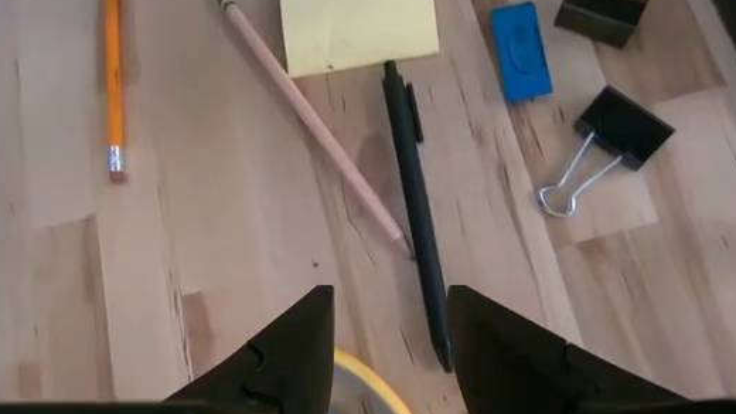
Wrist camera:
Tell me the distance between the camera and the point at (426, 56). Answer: about 22.8 centimetres
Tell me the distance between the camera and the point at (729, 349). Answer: about 17.8 centimetres
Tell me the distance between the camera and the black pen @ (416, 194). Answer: about 20.8 centimetres
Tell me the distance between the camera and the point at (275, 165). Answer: about 23.0 centimetres
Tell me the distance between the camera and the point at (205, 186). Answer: about 23.5 centimetres
